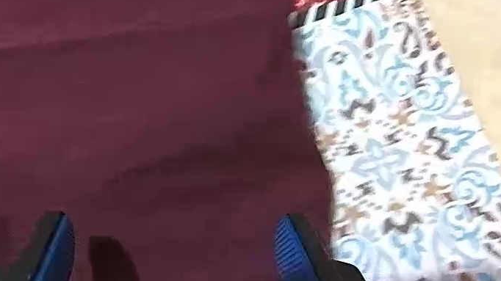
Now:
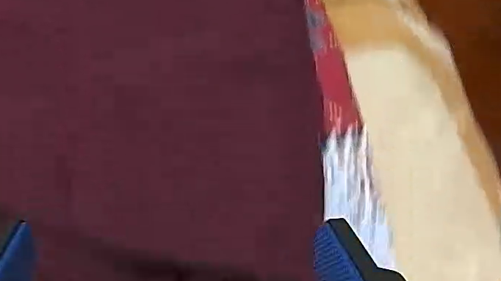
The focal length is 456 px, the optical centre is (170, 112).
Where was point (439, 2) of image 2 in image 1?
out of view
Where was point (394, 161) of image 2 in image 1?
[445, 6]
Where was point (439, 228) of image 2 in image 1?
out of view
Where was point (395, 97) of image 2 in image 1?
out of view
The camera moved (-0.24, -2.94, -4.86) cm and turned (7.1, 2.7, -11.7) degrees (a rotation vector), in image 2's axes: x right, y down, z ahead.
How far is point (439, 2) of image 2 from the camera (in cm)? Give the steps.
Match in image 1: out of view, so can't triangulate
Estimated depth ≈ 105.5 cm
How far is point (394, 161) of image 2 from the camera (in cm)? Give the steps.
Match in image 1: (445, 6)
Lens distortion: too large to triangulate
Estimated depth ≈ 24.7 cm
